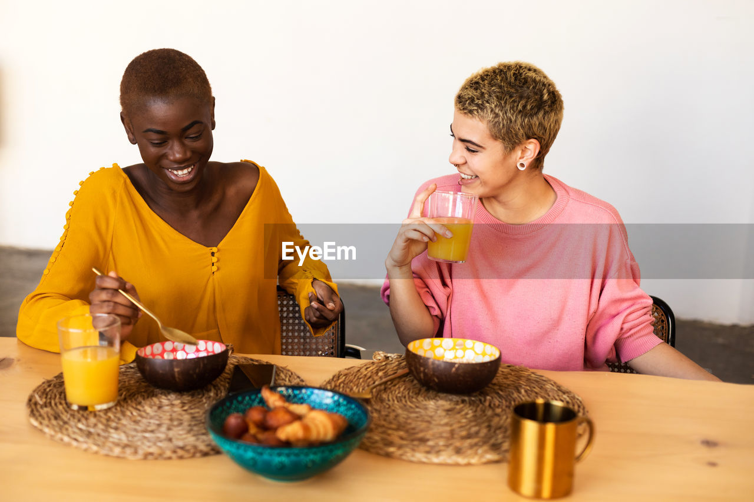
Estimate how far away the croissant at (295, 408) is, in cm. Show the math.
Edges: (261, 389), (309, 411)
Real span ≈ 7.5 cm
Span in the image = √((309 - 261)² + (411 - 389)²) = 53 px
Focal length ≈ 660 px
Depth = focal length · real span / span in the image = 660 · 7.5 / 53 = 93.4 cm
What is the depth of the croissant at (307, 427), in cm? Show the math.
Edges: (275, 434), (347, 422)
Real span ≈ 9.2 cm
Span in the image = √((347 - 275)² + (434 - 422)²) = 73 px
Depth = focal length · real span / span in the image = 660 · 9.2 / 73 = 83.2 cm
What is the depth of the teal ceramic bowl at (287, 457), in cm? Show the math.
Edges: (206, 425), (368, 425)
Real span ≈ 20.1 cm
Span in the image = 368 - 206 = 162 px
Depth = focal length · real span / span in the image = 660 · 20.1 / 162 = 81.9 cm
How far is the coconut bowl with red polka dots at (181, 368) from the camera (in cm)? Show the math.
Edges: (134, 359), (229, 356)
Real span ≈ 15.6 cm
Span in the image = √((229 - 134)² + (359 - 356)²) = 95 px
Depth = focal length · real span / span in the image = 660 · 15.6 / 95 = 108.4 cm
